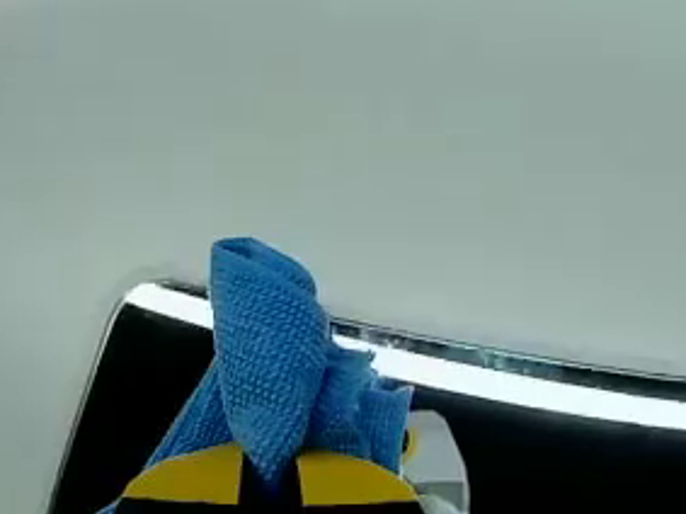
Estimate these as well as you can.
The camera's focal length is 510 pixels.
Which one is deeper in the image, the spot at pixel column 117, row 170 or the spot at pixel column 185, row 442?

spot at pixel column 117, row 170

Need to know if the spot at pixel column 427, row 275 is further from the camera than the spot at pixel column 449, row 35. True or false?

False.

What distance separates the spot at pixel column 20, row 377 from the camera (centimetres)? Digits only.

15.0

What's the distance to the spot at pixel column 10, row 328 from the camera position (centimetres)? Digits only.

15.6

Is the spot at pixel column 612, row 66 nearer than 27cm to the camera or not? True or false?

True.

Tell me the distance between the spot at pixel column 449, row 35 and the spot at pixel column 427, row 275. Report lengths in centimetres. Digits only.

9.9

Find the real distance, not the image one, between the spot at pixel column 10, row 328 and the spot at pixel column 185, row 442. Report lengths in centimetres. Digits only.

9.5

